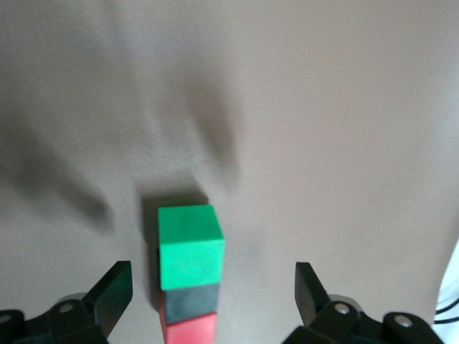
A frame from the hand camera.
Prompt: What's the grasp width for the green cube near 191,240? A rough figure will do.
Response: 3cm

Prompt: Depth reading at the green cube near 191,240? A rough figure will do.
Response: 14cm

